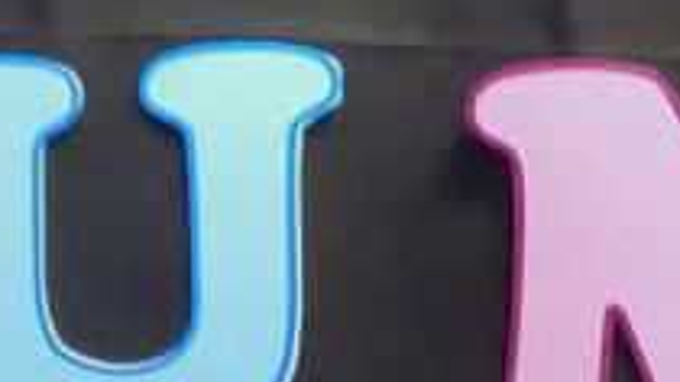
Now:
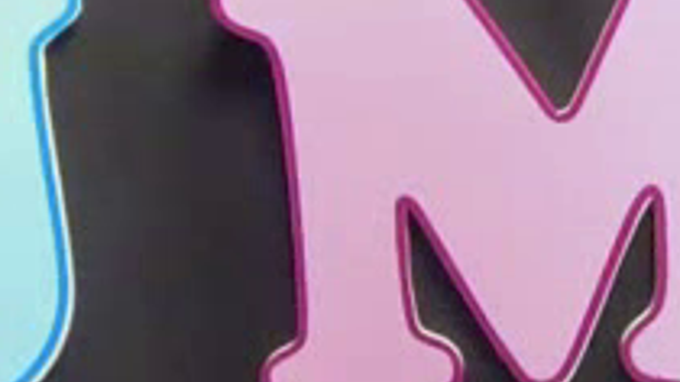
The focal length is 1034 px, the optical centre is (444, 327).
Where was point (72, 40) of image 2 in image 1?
[329, 125]
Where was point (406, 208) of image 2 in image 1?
[614, 315]
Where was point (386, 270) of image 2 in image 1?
[588, 367]
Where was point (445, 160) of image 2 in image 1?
[653, 277]
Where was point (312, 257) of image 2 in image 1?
[524, 348]
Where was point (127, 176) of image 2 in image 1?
[366, 254]
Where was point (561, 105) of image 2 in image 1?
out of view
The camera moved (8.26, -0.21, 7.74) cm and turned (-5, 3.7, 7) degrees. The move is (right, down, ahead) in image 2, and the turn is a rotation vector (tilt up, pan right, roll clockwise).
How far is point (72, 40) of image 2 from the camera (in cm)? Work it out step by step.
In image 1: (329, 125)
Lens distortion: too large to triangulate
Depth by eye ≈ 56.2 cm
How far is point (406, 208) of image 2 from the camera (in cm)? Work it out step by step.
In image 1: (614, 315)
Lens distortion: too large to triangulate
Depth by eye ≈ 57.6 cm
